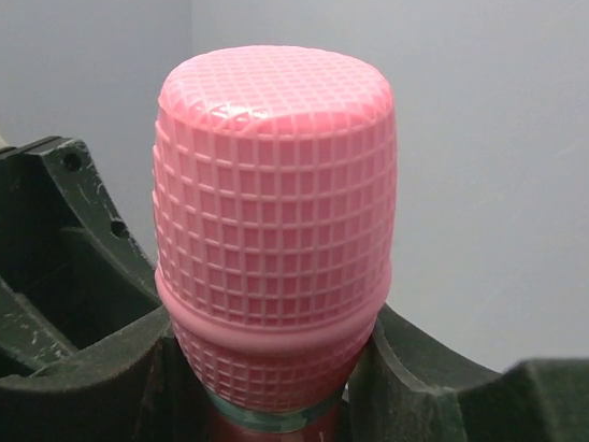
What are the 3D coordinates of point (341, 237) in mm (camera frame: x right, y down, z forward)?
(7, 2, 69)

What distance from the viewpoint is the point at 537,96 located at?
293mm

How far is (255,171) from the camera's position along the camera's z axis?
0.06 metres

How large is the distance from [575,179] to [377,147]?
27.9 cm

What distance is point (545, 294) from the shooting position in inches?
13.01

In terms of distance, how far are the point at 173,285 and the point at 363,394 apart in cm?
4.0

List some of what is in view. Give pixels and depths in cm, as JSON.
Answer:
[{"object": "pink microphone", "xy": [274, 205], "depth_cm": 6.3}]

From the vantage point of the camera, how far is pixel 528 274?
335 millimetres

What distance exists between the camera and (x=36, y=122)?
47.1cm

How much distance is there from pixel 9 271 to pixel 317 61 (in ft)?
0.46

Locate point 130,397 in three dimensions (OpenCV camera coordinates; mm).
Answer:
(-24, 26, 67)

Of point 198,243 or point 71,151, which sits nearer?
point 198,243

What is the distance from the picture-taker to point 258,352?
0.08 m

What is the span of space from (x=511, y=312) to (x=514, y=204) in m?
0.09

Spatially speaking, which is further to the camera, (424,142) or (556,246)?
(424,142)

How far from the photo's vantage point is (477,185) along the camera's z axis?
343mm

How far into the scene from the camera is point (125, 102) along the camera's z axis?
527mm

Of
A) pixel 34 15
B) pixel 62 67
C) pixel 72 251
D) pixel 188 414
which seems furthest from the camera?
pixel 62 67
